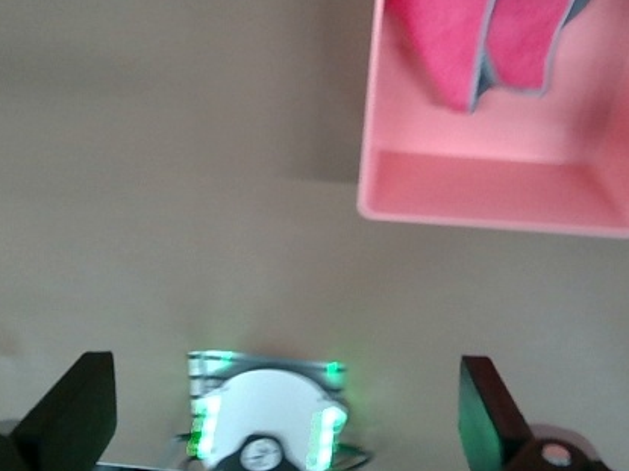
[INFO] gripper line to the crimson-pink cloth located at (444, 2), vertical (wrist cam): up 145 millimeters
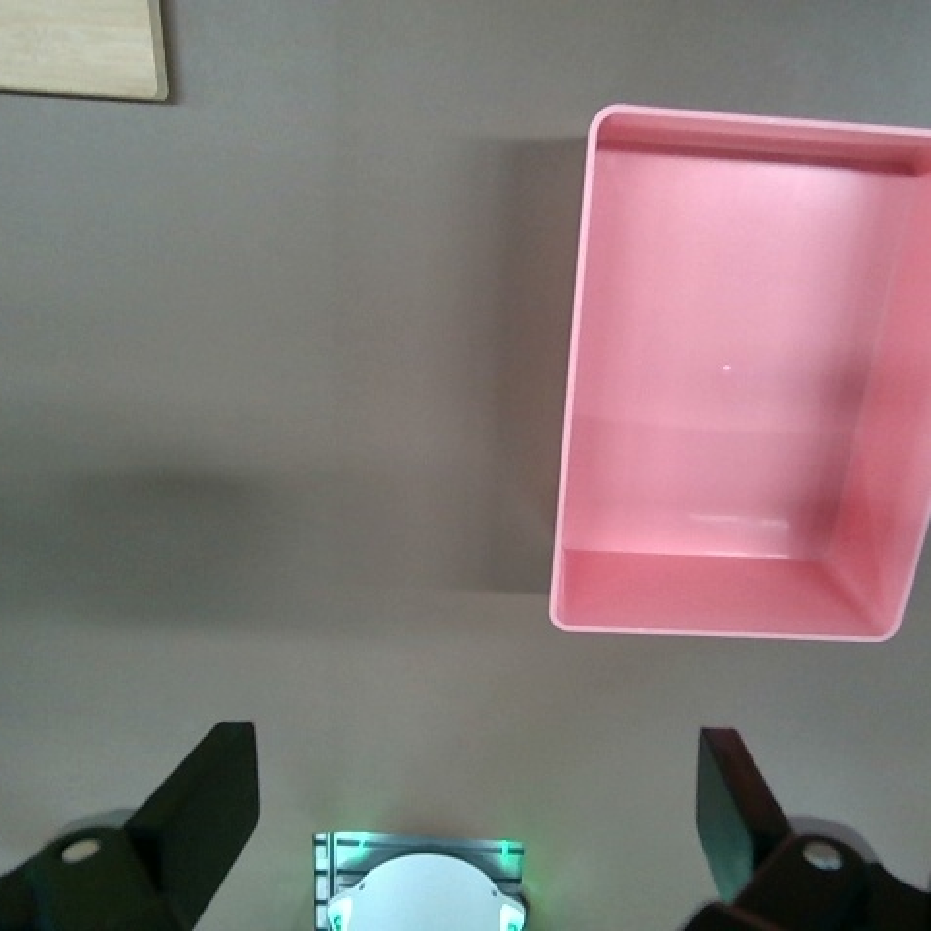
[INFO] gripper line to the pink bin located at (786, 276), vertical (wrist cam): up 151 millimeters
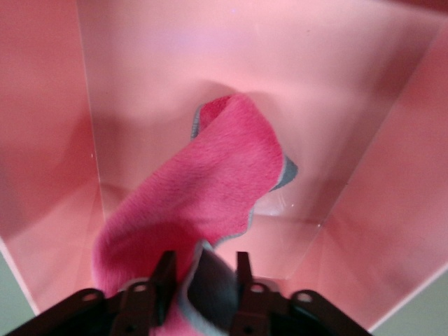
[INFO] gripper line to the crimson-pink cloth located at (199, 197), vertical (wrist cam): up 41 millimeters
